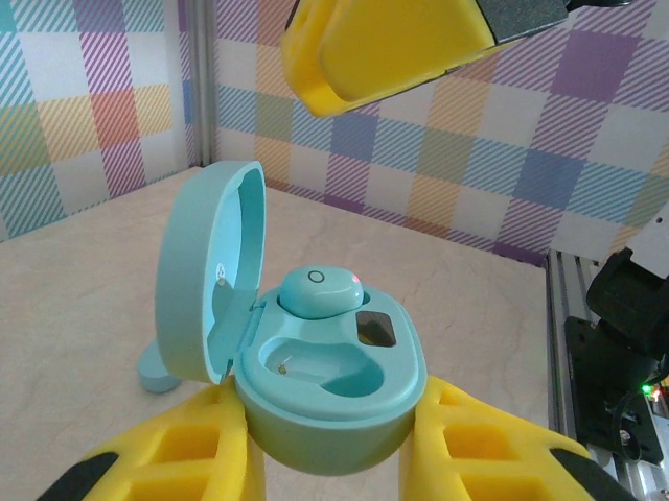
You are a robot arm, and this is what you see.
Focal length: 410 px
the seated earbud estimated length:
2 cm
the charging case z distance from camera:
7 cm
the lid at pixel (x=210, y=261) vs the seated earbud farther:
The seated earbud
